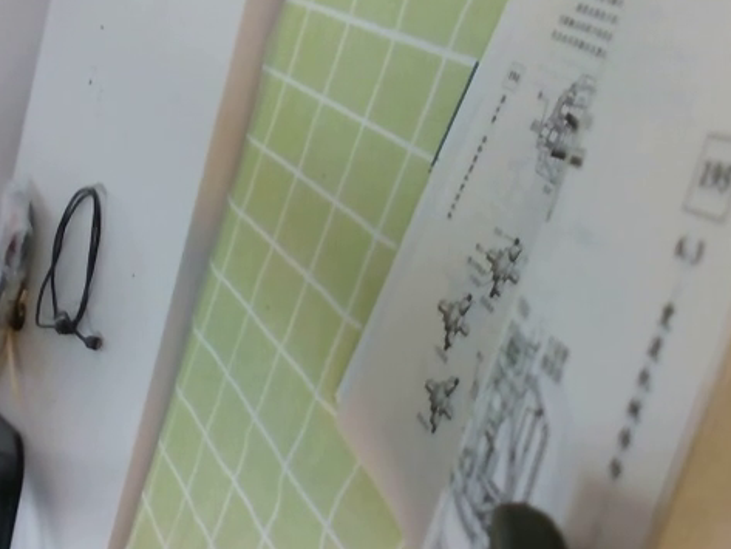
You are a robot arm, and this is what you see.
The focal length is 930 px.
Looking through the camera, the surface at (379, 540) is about 14.5 inches away.
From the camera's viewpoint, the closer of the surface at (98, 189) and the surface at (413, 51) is the surface at (413, 51).
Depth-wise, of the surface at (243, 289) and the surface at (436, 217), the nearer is the surface at (436, 217).
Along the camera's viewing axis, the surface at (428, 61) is 15.9 inches out.
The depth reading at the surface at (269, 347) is 19.0 inches.
